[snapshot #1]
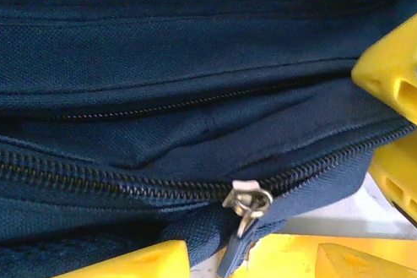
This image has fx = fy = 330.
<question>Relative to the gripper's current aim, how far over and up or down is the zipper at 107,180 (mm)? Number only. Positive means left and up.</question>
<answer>+37, +26</answer>
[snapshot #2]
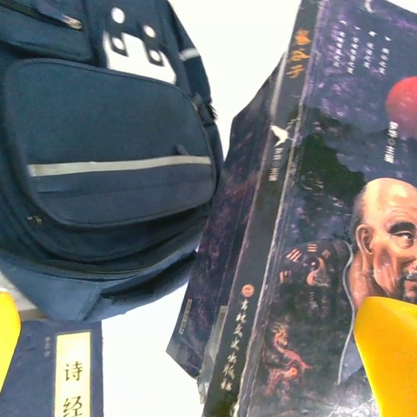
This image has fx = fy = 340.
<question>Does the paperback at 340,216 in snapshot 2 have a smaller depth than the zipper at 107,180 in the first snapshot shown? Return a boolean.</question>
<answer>false</answer>
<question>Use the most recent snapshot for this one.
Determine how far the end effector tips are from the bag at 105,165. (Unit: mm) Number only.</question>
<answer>239</answer>
